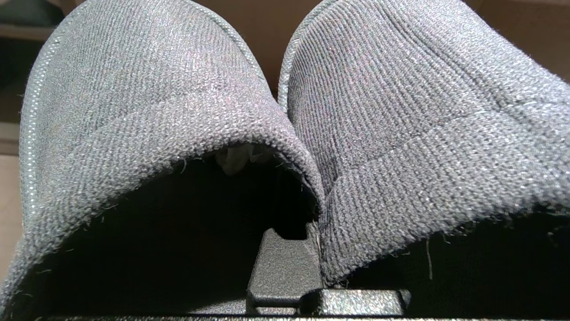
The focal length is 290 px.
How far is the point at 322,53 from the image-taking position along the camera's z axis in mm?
114

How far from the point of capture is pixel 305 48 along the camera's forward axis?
0.403 feet

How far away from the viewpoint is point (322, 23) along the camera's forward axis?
0.393ft

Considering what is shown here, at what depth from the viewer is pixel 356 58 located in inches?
4.03

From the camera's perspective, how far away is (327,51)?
11.3 centimetres

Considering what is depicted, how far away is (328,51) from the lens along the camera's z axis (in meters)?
0.11

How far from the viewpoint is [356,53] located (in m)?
0.10
